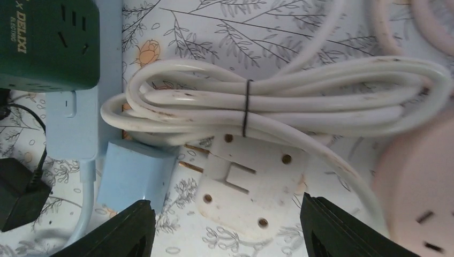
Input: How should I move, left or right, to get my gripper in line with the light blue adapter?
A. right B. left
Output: B. left
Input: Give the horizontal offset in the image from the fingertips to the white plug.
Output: Right 0.4in.
